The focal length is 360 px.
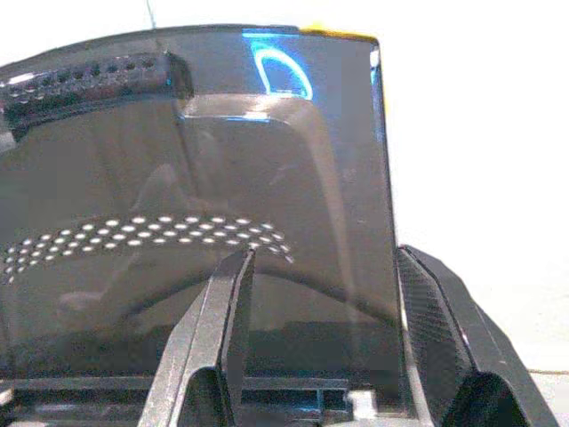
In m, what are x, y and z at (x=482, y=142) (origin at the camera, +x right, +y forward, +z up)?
(0.210, 0.382, 0.071)

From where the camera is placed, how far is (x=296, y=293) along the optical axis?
0.302m

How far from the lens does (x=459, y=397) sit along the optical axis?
0.237 ft

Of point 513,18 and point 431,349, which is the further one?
point 513,18

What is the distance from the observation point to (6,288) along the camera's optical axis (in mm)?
366

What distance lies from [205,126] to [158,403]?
241 mm

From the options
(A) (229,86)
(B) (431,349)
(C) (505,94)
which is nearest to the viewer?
(B) (431,349)

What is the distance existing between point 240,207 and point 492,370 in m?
0.241

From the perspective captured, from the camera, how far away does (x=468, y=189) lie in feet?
1.301

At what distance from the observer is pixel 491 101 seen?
370mm

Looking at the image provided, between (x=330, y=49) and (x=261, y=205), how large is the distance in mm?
125

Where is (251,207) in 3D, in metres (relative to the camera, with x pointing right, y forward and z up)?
(-0.027, 0.291, 0.001)

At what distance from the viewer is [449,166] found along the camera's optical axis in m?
0.393

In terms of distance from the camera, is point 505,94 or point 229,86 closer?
point 229,86

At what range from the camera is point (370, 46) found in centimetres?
24.8

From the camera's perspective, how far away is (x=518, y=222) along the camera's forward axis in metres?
0.396

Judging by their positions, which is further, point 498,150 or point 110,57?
point 498,150

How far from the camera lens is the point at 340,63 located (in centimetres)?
25.0

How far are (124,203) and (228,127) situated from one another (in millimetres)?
120

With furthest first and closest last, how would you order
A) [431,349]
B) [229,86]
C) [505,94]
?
[505,94], [229,86], [431,349]

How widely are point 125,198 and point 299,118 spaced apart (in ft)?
0.551

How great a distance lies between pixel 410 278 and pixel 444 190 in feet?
1.100

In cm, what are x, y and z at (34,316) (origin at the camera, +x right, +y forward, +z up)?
(-25.9, 37.1, -11.1)
